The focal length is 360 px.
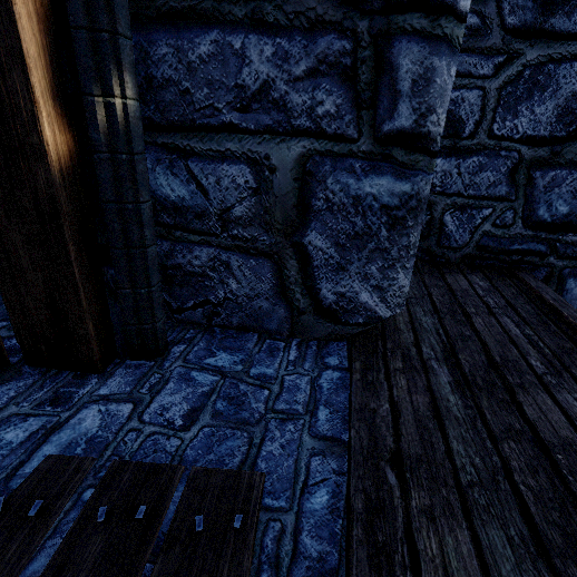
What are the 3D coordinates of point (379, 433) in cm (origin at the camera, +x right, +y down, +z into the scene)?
(35, 57, 135)

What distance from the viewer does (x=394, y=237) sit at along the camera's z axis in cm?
169

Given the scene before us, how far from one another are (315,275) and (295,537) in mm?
1145

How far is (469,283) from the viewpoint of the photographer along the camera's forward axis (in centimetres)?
285

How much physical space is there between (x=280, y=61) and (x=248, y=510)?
1.65m

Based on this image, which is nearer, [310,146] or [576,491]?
[576,491]

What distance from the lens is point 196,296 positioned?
1989 mm

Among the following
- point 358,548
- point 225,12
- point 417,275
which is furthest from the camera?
point 417,275

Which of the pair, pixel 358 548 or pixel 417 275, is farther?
pixel 417 275

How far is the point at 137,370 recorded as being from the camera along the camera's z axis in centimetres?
166

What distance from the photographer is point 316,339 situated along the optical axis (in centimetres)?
198

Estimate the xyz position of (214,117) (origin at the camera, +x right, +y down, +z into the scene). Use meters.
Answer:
(-0.32, -0.75, 1.62)

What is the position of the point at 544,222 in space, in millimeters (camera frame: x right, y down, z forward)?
(2185, -559, 3014)

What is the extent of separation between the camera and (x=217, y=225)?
181 centimetres

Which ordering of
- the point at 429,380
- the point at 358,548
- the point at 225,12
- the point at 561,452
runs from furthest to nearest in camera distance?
the point at 429,380 > the point at 225,12 > the point at 561,452 > the point at 358,548

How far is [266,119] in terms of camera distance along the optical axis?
5.20 feet

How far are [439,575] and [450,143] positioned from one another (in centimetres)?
294

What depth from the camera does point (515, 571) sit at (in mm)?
911

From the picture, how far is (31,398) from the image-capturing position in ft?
4.79

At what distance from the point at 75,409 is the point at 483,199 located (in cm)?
323

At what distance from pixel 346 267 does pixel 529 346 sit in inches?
46.9

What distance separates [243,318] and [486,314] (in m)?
1.60

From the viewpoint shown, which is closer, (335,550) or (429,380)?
(335,550)
